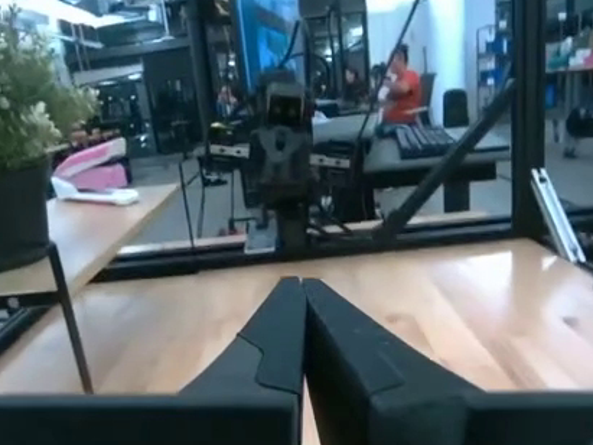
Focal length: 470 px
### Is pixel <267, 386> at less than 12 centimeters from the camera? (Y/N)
Y

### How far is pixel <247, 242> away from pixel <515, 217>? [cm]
approximately 42.4 centimeters

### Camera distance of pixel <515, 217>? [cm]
approximately 74.7 centimeters

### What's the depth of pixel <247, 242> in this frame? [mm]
approximately 783 millimeters

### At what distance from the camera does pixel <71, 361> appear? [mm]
approximately 499 millimeters

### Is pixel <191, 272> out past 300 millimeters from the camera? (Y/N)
Y

